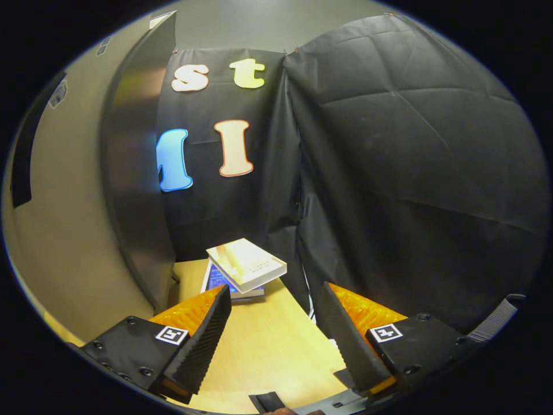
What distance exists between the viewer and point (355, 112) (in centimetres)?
49.0

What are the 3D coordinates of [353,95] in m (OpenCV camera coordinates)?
(0.259, -0.428, 0.467)

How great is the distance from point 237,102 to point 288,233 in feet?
2.52

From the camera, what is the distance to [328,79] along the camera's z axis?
521mm

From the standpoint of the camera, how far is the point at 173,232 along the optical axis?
0.70m

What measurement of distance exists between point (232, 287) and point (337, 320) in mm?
457

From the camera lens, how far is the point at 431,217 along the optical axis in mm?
360

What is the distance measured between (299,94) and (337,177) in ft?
1.61

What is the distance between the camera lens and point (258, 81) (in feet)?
2.40

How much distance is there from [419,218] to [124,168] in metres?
0.71

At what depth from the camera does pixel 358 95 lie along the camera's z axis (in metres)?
0.45

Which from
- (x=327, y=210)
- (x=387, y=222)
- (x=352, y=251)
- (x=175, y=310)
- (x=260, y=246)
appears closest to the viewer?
(x=175, y=310)

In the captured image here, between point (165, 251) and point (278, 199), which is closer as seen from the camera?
point (165, 251)

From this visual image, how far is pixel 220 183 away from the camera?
76.9cm

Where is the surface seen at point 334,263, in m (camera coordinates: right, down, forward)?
(0.263, 0.284, 0.753)

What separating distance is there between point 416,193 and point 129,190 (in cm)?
68.5

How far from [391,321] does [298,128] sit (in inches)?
34.59

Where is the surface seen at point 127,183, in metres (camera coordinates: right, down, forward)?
(-0.288, -0.056, 0.262)

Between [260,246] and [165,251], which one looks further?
[260,246]

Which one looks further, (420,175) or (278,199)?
(278,199)

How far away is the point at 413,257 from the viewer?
16.65 inches

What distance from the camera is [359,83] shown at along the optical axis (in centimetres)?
42.6

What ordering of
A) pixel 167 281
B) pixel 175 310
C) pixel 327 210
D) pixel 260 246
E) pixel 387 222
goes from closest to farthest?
1. pixel 175 310
2. pixel 167 281
3. pixel 387 222
4. pixel 327 210
5. pixel 260 246
